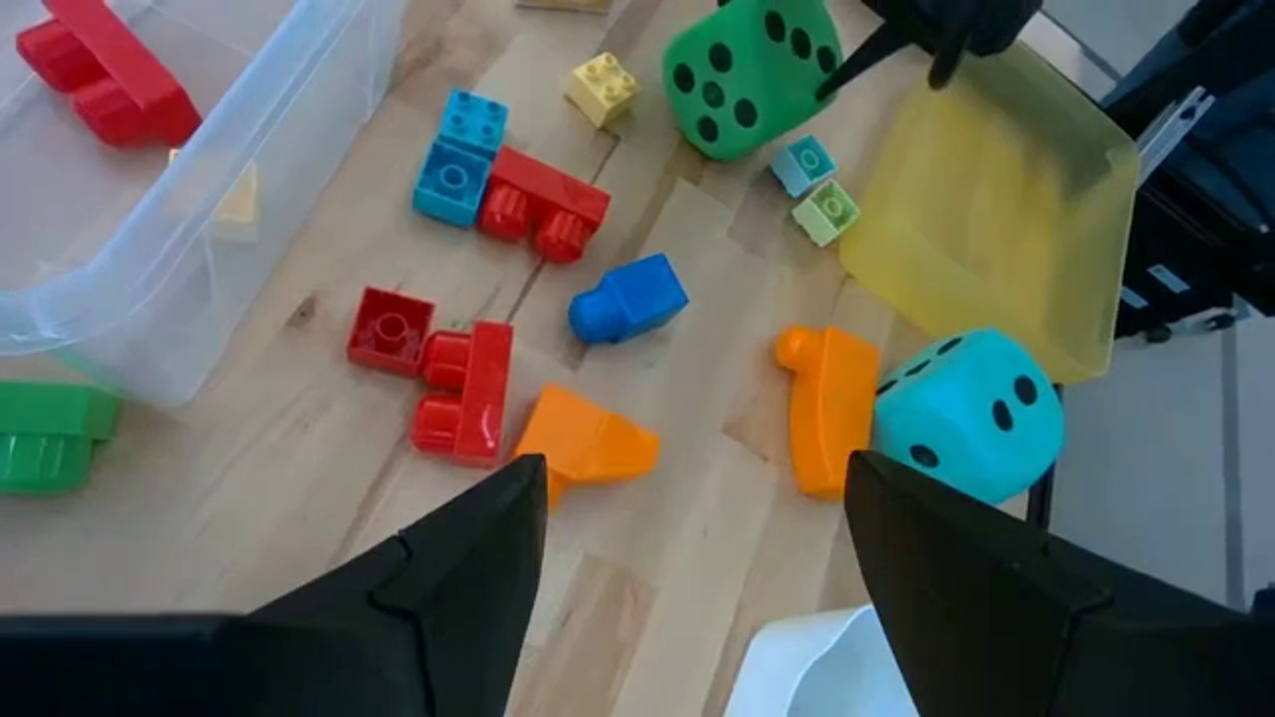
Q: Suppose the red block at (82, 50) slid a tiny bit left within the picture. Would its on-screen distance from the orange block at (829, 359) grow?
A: Yes.
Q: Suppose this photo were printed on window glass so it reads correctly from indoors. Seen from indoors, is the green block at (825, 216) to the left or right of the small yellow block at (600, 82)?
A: Right.
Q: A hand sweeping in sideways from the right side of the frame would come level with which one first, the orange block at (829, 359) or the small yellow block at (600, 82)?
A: The orange block.
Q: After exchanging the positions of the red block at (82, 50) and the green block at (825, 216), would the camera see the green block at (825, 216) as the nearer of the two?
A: Yes.
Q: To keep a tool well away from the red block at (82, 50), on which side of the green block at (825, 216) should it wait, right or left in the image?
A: Right.
